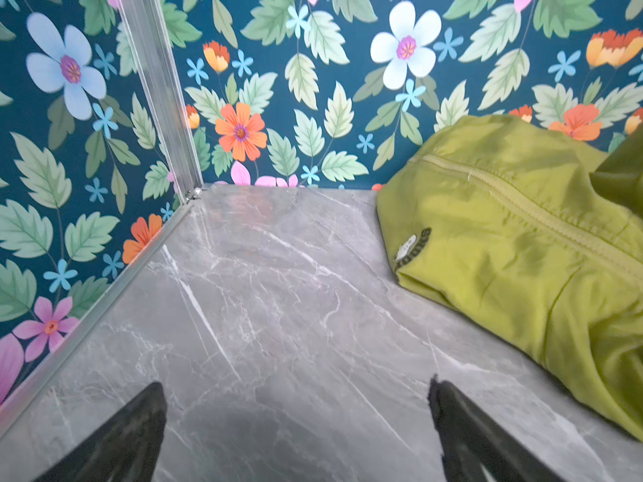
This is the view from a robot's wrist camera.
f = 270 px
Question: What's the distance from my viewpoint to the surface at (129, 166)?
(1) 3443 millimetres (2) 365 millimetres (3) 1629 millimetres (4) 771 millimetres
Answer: (2)

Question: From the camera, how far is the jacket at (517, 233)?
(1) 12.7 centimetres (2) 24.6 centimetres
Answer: (2)

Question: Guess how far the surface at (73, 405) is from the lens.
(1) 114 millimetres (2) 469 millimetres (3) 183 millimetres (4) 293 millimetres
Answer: (3)

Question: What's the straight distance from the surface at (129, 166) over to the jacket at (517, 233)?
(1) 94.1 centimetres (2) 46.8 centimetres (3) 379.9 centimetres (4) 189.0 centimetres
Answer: (2)

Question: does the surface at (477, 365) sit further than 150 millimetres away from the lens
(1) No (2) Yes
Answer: (2)

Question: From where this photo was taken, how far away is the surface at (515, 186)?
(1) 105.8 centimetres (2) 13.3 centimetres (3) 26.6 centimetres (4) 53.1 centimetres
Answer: (3)

